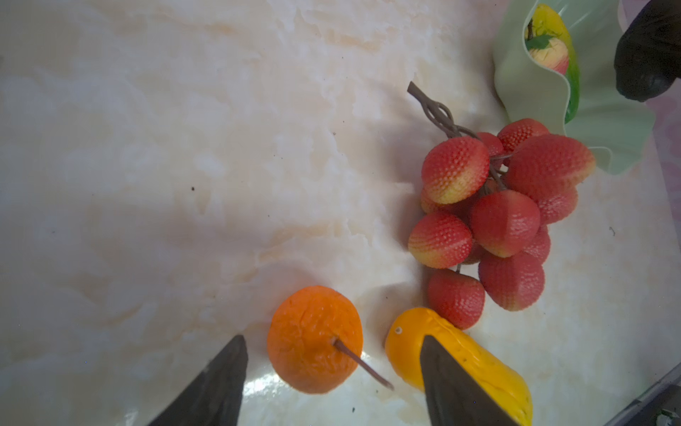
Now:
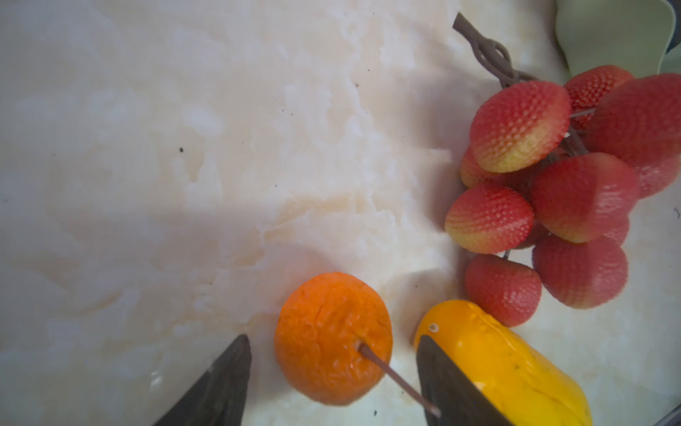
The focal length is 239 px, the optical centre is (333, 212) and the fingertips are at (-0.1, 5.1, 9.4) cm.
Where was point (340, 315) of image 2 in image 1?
[319, 318]
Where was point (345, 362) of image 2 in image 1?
[324, 354]
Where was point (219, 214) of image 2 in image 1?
[222, 239]
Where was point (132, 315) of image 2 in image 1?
[148, 325]
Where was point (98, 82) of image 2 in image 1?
[127, 138]
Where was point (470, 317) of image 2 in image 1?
[427, 320]
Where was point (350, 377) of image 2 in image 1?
[328, 366]
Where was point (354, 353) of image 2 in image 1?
[330, 346]
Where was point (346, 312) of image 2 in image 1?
[324, 316]
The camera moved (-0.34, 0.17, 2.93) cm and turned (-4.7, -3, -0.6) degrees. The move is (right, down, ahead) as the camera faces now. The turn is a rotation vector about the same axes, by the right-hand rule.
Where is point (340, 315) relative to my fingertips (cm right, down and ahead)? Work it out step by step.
In image 1: (319, 318)
Lens distortion: small, but non-square pixels can throw off triangulation
Estimated depth ≈ 9.0 cm
Right of the camera ≈ 0.3 cm
Down from the camera ≈ 3.7 cm
From the fingertips = (right, down, depth) - fingertips = (0.3, 3.7, 9.0) - (-0.1, 5.1, 9.4) = (0.4, -1.4, -0.4) cm
Between the fingers? maybe
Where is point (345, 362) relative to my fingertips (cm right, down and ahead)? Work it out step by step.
In image 1: (324, 354)
Lens distortion: small
Corrected for the turn = (324, 354) rotated by (4.7, 3, 0.6) degrees = (335, 329)
Shift in y = 329 - 362 = -33 px
Pixels from centre = 329 - 212 = 117 px
Depth = (focal length * move down - pixels from centre * move ahead) / shift = (239 * 0.17 - 117 * 2.93) / (-33) = (40.63 - 342.81) / (-33) = -302.18 / (-33) = 9.2 cm
Right of the camera ≈ 0.5 cm
Down from the camera ≈ 5.4 cm
From the fingertips = (right, down, depth) - fingertips = (0.5, 5.4, 9.2) - (-0.1, 5.1, 9.4) = (0.6, 0.3, -0.2) cm
Between the fingers? yes
